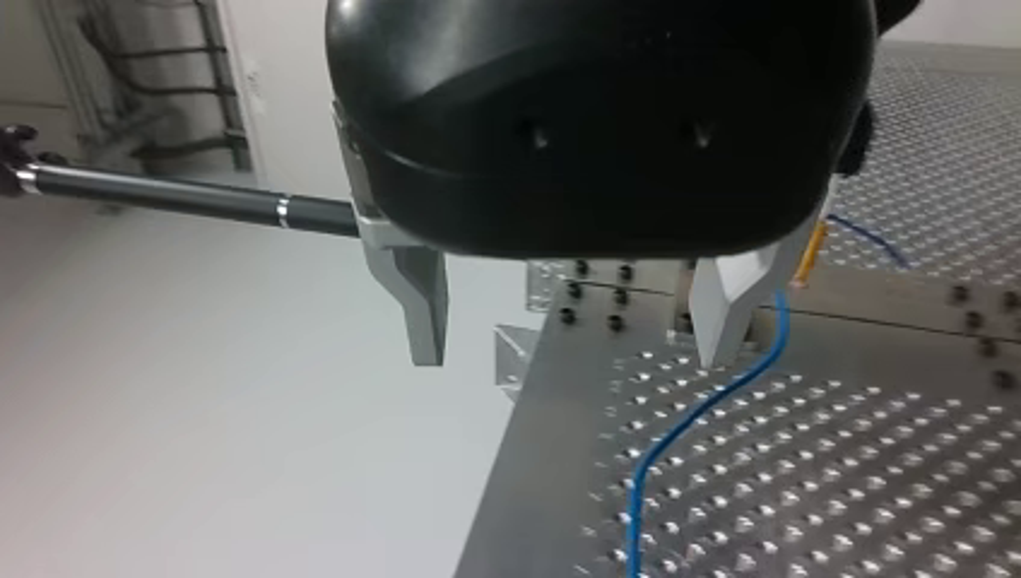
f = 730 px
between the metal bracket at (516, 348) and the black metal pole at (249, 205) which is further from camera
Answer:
black metal pole
